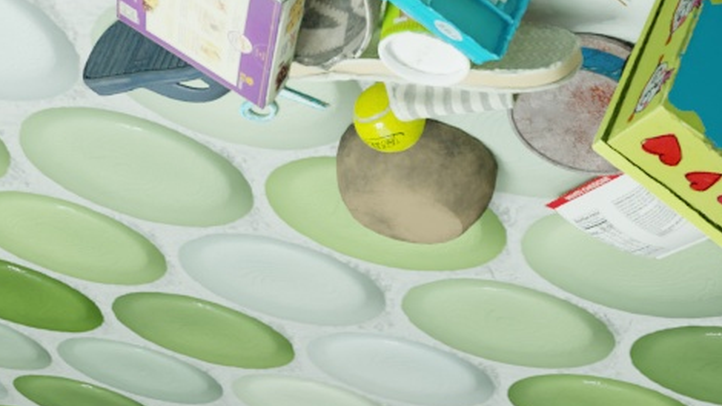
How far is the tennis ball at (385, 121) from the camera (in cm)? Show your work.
Opposite edges: (358, 95), (414, 145)
True size parallel to the image plane ≈ 6.8 cm
Size in pixels = √((414 − 358)² + (145 − 95)²) = 75 px
Focal length ≈ 1410 px
Depth = focal length × true size ÷ size in pixels = 1410 × 6.8 ÷ 75 = 127.8 cm
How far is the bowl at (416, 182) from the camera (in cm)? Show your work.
Opposite edges: (336, 181), (496, 181)
True size parallel to the image plane ≈ 15.8 cm
Size in pixels = 496 − 336 = 160 px
Depth = focal length × true size ÷ size in pixels = 1410 × 15.8 ÷ 160 = 139.2 cm
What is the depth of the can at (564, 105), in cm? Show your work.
Opposite edges: (580, 33), (580, 172)
True size parallel to the image plane ≈ 11.7 cm
Size in pixels = 172 − 33 = 139 px
Depth = focal length × true size ÷ size in pixels = 1410 × 11.7 ÷ 139 = 118.7 cm
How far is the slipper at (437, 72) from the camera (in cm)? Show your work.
Opposite edges: (292, 81), (581, 66)
True size parallel to the image plane ≈ 23.8 cm
Size in pixels = √((581 − 292)² + (81 − 66)²) = 289 px
Depth = focal length × true size ÷ size in pixels = 1410 × 23.8 ÷ 289 = 116.1 cm
